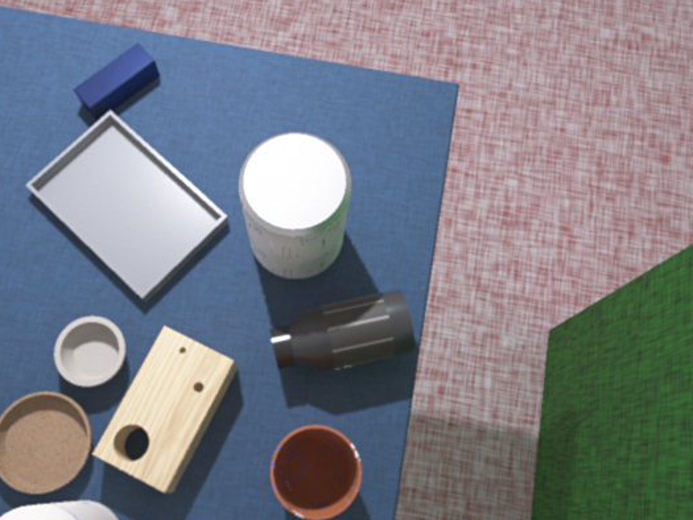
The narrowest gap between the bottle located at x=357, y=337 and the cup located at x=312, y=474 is 1.7 in.
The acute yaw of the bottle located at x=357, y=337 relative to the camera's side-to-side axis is 13°.
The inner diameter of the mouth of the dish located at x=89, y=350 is 1.7 in.
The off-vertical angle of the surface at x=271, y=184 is 90°.
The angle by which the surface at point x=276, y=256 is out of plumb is 0°.
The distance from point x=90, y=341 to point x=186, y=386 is 3.6 in.
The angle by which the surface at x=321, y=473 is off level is 0°.
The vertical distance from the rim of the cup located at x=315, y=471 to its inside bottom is 2.6 in.
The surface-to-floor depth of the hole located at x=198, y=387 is 0.4 in.
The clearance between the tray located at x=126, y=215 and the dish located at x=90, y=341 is 1.1 in.
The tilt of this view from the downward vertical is 17°.
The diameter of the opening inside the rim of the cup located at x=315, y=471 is 2.1 in.
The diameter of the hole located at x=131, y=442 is 1.0 in.
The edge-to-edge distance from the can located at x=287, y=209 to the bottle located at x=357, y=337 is 1.2 in.
